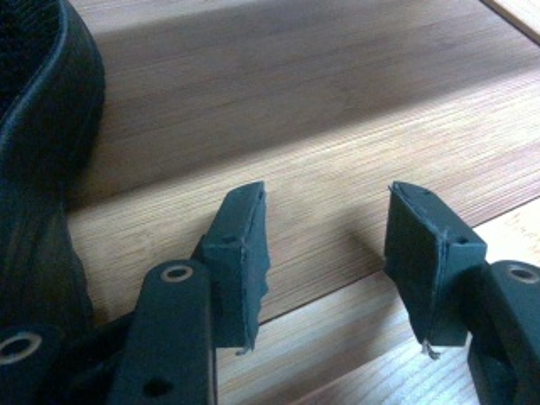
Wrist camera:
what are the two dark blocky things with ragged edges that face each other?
the gripper's fingertips
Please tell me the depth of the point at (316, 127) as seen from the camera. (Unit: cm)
14.4 cm.
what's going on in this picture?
an open gripper is held over a light wooden surface, with a dark, curved, fabric-like thing at the left.
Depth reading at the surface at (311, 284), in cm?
11.0 cm.
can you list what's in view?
two dark gripper fingers, a wood-grain surface and a dark, curved, textured item.
